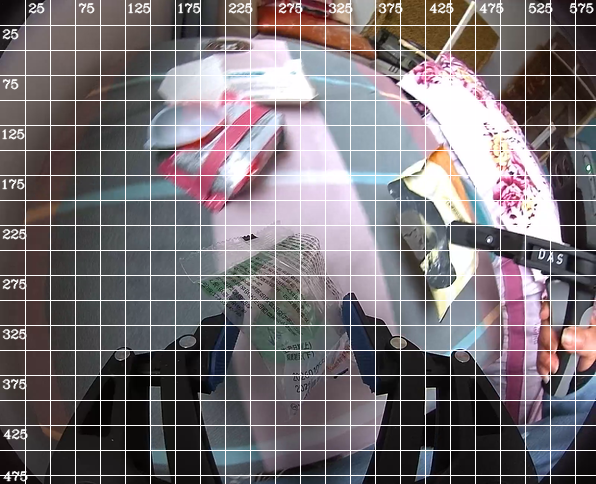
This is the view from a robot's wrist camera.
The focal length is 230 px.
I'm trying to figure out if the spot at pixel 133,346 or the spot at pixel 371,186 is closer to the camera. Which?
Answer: the spot at pixel 133,346
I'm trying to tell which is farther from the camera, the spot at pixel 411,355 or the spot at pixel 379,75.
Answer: the spot at pixel 379,75
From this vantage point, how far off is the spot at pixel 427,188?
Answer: ~15 cm
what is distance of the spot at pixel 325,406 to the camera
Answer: ~13 cm
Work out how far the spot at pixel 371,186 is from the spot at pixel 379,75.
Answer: ~38 cm
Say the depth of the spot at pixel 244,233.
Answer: ~17 cm
